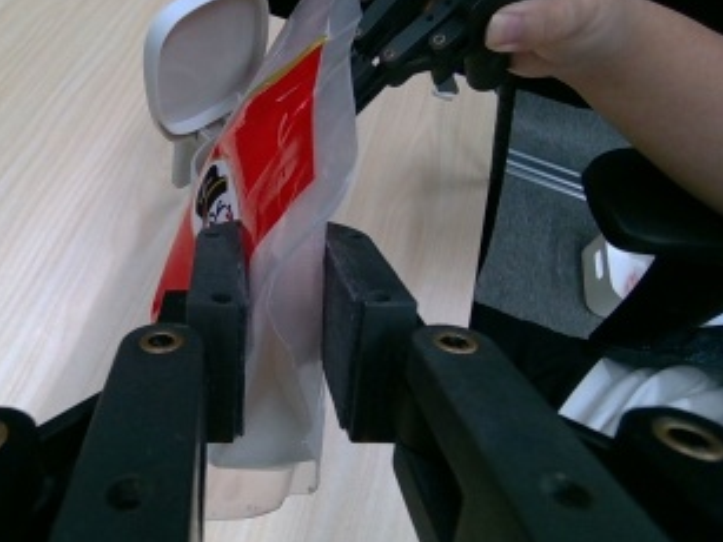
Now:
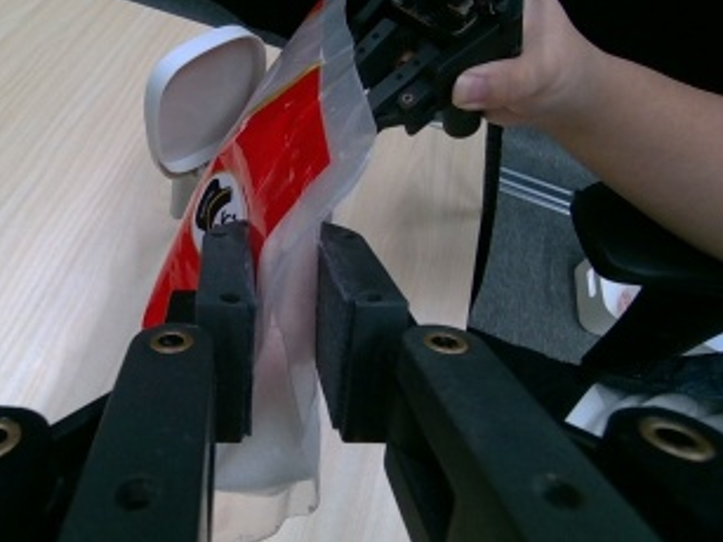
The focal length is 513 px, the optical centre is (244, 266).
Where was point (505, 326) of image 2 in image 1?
[510, 307]
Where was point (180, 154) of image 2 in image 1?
[181, 116]
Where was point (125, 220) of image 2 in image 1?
[127, 190]
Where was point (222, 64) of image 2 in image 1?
[223, 19]
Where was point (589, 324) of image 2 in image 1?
[596, 306]
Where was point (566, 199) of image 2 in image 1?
[573, 180]
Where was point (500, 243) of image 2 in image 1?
[507, 225]
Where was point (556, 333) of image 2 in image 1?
[563, 315]
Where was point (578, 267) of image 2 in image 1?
[585, 249]
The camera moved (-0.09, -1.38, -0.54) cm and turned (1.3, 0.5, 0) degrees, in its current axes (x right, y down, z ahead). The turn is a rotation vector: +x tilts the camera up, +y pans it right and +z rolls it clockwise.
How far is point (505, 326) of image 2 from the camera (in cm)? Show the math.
In image 1: (510, 307)
Lens distortion: small
Without the rotation = (510, 307) rotated by (-1.3, -0.5, 0) degrees = (505, 319)
Shift in y = 319 - 326 = -7 px, too small to triangulate
Depth by eye ≈ 111.3 cm
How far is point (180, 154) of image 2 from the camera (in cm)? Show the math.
In image 1: (181, 116)
Lens distortion: small
Without the rotation = (181, 116) rotated by (-1.3, -0.5, 0) degrees = (177, 128)
Shift in y = 128 - 154 = -26 px
Pixels from centre = 128 - 266 = -138 px
Depth = (focal length · move down - pixels from centre · move ahead) / shift = (513 · (-1.38) - (-138) · (-0.54)) / (-26) = (-707.94 - 74.52) / (-26) = -782.46 / (-26) = 30.1 cm
